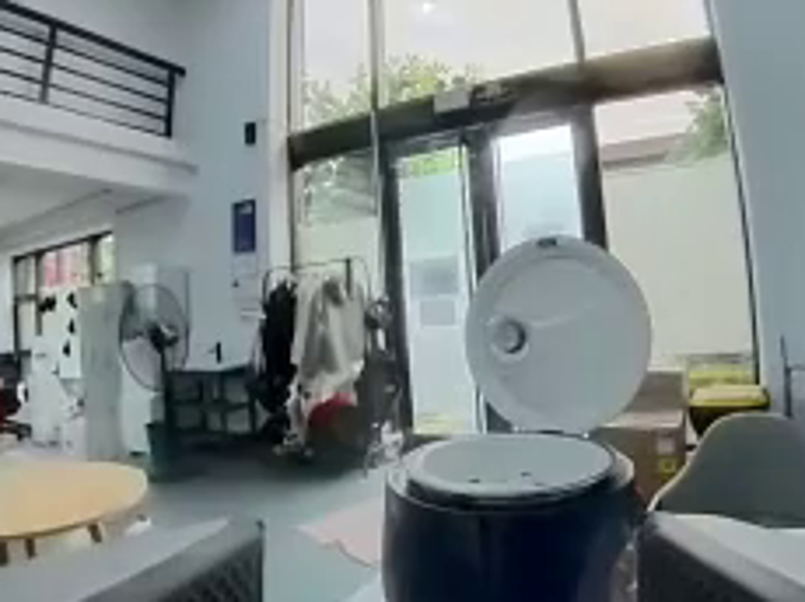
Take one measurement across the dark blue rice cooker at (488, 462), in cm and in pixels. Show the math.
True size ≈ 26.2 cm
Opposite edges: (411, 454), (631, 477)
Size in the image = sqrt((631 - 411)^2 + (477 - 454)^2) = 221 px
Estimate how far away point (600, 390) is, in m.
0.742
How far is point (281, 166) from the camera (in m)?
5.243
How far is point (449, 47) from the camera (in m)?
4.714
